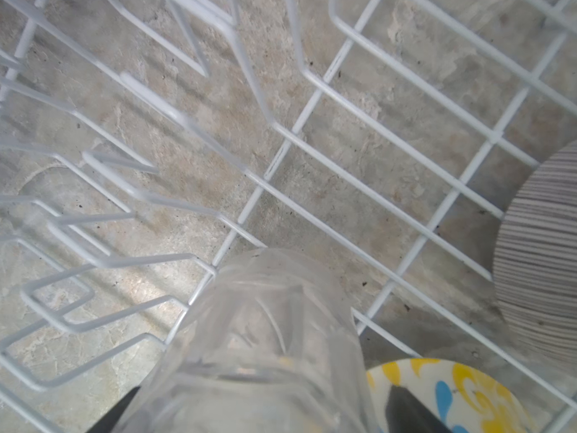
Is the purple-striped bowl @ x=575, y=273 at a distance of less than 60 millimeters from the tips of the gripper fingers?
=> no
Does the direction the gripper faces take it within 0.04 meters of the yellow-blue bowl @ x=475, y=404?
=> no
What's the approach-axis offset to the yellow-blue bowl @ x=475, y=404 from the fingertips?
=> Still 18 millimeters.
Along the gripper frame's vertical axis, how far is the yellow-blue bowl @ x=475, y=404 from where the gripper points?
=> The up/down offset of the yellow-blue bowl @ x=475, y=404 from the tool axis, in the end effector's frame, is 28 millimeters down.
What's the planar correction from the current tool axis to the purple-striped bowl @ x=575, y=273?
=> It's 116 millimeters to the right and 30 millimeters up.
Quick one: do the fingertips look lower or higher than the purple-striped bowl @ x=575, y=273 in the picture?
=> The fingertips are lower in the picture.
